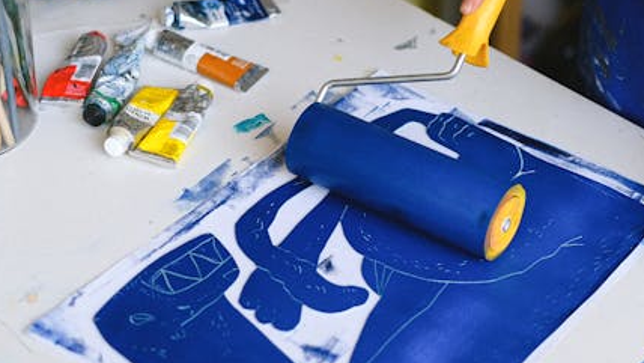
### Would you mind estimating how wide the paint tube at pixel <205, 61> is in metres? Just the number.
0.03

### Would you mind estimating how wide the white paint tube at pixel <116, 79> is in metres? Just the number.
0.03

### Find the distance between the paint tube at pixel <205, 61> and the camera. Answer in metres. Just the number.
1.64

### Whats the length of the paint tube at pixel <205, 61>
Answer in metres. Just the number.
0.11

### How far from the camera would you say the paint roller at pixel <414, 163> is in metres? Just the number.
1.46

